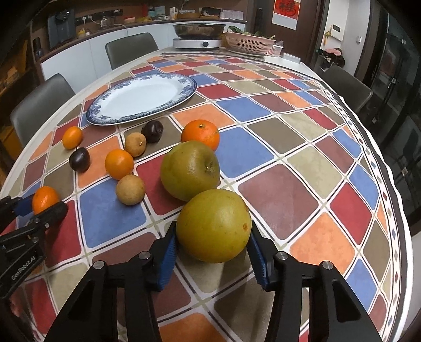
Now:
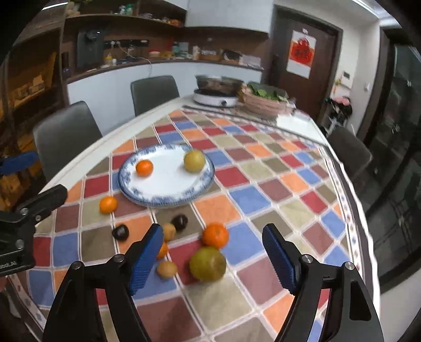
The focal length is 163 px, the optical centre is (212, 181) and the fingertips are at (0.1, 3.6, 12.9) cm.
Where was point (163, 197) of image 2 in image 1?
[134, 114]
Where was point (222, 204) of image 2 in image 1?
[208, 111]
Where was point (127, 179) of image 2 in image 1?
[96, 110]
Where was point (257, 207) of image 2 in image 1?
[254, 115]
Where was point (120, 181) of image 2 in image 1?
[89, 114]
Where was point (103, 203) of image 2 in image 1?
[65, 136]
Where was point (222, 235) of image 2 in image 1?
[209, 131]
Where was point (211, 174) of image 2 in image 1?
[192, 88]
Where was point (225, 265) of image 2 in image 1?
[218, 168]
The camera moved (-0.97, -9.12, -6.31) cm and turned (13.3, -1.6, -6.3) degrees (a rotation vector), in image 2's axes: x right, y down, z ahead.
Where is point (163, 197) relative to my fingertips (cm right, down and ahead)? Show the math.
Match in image 1: (134, 114)
Lens distortion: too large to triangulate
Depth ≈ 29.5 cm
Right of the camera ≈ -9.3 cm
Down from the camera ≈ 3.0 cm
Offset = (right, down, depth) - fingertips = (-9.3, 3.0, 29.5) - (0.1, 3.6, 12.9) = (-9.4, -0.6, 16.6) cm
Would closing now pinch that exact spot? no
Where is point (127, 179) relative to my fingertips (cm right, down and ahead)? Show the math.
Match in image 1: (96, 110)
Lens distortion: too large to triangulate
Depth ≈ 31.4 cm
Right of the camera ≈ -18.3 cm
Down from the camera ≈ -0.5 cm
Offset = (right, down, depth) - fingertips = (-18.3, -0.5, 31.4) - (0.1, 3.6, 12.9) = (-18.4, -4.1, 18.5) cm
Would closing now pinch that exact spot? no
